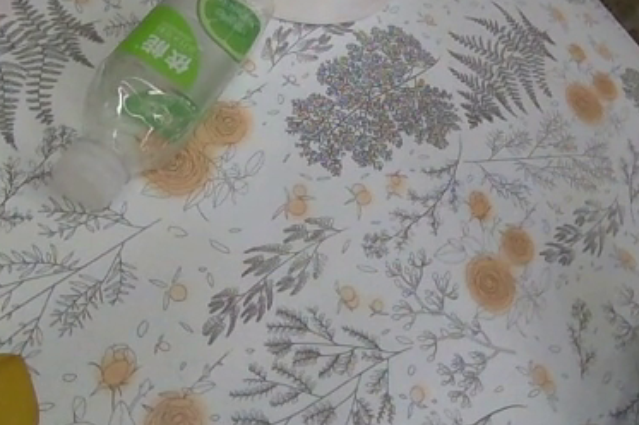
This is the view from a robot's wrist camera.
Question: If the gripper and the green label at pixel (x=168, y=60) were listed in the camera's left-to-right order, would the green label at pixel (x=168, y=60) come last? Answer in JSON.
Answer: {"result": "no"}

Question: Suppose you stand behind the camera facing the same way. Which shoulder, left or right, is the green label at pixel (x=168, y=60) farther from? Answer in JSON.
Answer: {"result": "right"}

